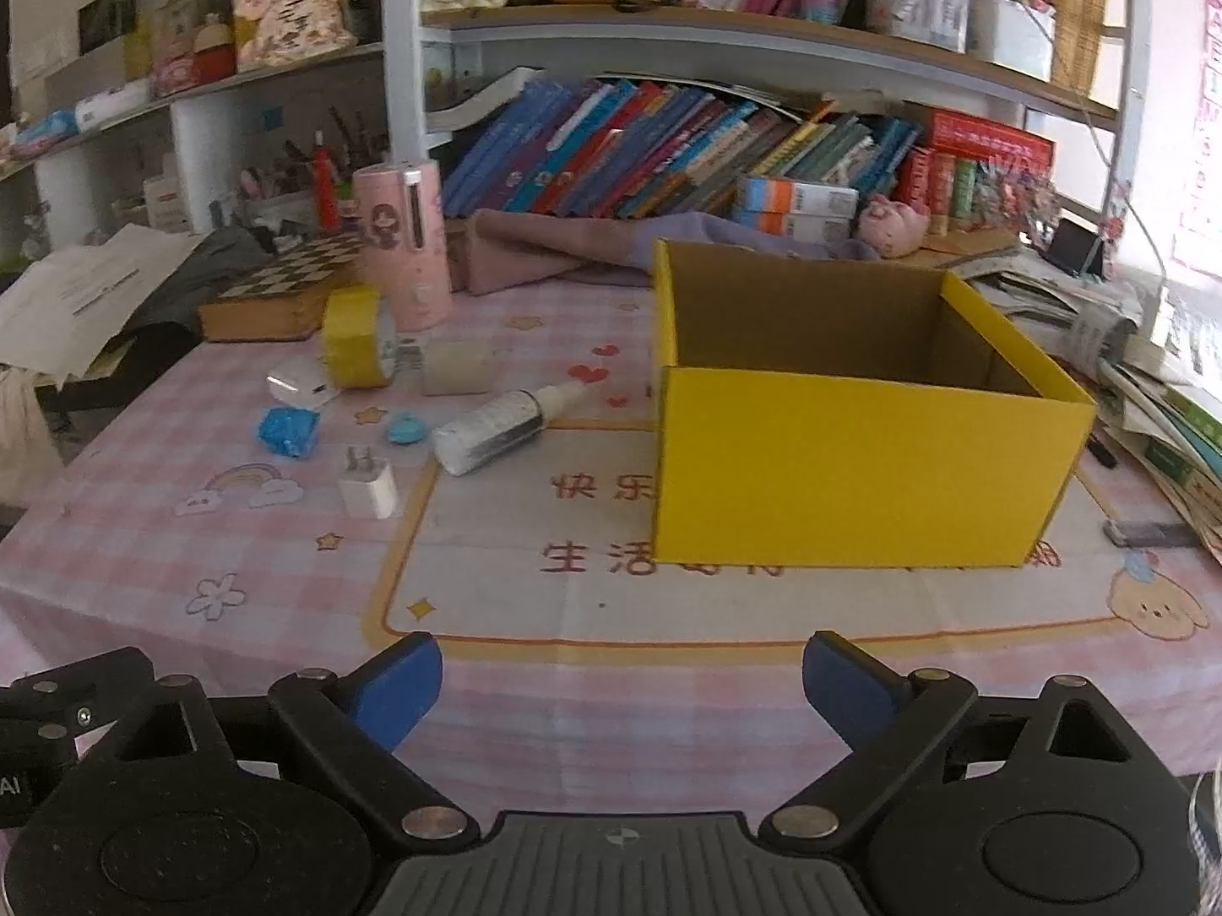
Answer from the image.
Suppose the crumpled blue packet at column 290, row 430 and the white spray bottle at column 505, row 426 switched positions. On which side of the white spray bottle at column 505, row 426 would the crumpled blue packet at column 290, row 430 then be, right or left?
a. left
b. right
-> b
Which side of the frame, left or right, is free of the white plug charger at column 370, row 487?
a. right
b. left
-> a
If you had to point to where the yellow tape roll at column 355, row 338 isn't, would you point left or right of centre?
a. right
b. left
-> a
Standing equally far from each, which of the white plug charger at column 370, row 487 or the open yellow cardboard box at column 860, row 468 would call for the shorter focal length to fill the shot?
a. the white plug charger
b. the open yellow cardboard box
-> b
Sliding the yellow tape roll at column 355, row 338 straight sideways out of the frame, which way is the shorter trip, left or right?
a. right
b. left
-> b
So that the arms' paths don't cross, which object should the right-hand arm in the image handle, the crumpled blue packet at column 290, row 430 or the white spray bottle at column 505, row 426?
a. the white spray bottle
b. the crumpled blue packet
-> a
